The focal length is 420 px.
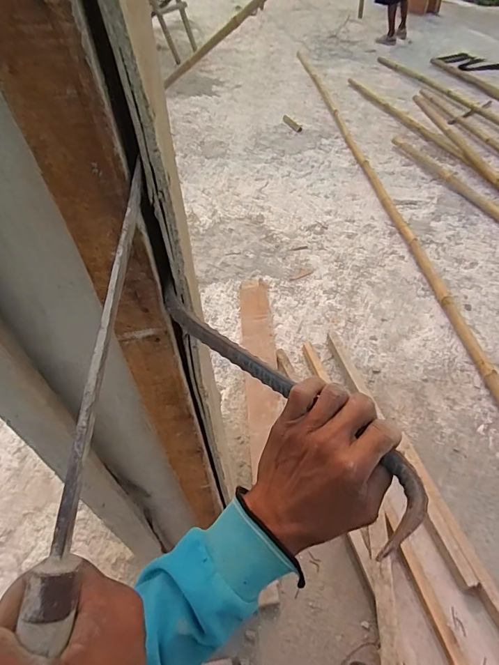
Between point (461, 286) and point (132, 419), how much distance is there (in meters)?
2.207

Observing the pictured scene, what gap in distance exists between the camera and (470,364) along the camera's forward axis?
188.8 centimetres

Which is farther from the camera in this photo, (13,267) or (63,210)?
(13,267)

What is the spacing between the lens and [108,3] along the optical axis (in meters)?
0.227

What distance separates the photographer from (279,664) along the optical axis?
3.976 feet

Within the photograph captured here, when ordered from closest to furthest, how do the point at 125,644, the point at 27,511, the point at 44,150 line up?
the point at 125,644
the point at 44,150
the point at 27,511

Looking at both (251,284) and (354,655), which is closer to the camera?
(354,655)

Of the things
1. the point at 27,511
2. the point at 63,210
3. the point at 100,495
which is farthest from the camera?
the point at 27,511

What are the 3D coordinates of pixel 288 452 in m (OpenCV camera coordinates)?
(0.030, 0.093, 0.324)

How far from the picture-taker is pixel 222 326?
7.008 ft

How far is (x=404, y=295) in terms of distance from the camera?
2239 millimetres

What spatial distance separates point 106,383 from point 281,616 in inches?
44.86

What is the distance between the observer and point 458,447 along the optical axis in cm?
163.0

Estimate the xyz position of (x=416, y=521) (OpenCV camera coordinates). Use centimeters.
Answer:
(11.9, 13.5, 29.9)

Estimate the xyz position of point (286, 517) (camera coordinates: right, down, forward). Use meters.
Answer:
(0.027, 0.138, 0.311)

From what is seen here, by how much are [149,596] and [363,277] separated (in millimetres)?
2223

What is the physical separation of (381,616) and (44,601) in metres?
1.309

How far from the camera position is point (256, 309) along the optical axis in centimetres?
220.1

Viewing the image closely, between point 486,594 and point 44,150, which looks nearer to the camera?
point 44,150

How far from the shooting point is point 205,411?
0.548 metres

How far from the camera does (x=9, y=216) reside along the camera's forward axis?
1.100 feet

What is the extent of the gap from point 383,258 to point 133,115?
2.366 meters

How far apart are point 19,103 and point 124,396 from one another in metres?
0.379
